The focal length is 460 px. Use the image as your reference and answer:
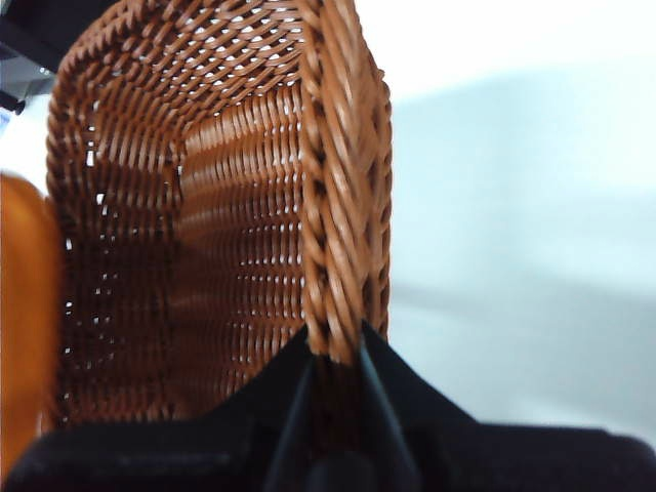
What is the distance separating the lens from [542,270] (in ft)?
0.857

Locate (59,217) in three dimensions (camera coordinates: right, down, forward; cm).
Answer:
(-13.7, -1.3, 23.0)

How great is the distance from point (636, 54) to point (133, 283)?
1.032ft

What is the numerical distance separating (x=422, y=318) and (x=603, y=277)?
0.331 feet

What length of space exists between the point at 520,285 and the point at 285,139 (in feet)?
0.512

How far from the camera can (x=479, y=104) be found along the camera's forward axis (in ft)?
1.032

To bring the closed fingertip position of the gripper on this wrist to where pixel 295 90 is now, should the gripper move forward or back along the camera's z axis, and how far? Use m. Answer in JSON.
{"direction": "forward", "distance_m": 0.086}

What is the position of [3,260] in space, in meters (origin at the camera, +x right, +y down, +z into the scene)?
(-0.147, 0.007, 0.204)

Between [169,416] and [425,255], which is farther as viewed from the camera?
[425,255]

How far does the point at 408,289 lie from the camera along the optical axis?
298 millimetres

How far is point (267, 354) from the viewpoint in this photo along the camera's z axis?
20.7cm

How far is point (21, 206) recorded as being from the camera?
214mm

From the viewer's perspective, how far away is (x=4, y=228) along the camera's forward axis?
207mm

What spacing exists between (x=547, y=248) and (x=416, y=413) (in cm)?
21.1

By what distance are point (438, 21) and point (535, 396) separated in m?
0.278

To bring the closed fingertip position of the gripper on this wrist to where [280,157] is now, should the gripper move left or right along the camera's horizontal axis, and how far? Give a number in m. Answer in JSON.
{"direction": "left", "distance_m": 0.027}

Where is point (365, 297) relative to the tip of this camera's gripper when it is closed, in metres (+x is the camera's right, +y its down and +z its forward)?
(0.007, -0.015, 0.007)

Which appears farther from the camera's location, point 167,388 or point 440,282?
point 440,282

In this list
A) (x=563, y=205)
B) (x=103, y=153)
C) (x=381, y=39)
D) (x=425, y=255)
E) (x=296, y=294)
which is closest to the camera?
(x=296, y=294)

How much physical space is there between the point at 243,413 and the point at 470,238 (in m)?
0.231

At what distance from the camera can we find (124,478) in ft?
0.175

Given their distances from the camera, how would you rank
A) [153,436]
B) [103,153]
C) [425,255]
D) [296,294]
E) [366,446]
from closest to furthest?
[153,436] < [366,446] < [296,294] < [103,153] < [425,255]

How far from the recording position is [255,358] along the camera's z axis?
0.692 ft

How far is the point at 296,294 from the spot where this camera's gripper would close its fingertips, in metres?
0.080

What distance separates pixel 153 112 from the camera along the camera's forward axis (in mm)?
247

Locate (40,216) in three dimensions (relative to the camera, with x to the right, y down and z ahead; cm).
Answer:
(-14.0, -1.3, 22.0)

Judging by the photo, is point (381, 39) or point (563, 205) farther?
point (381, 39)
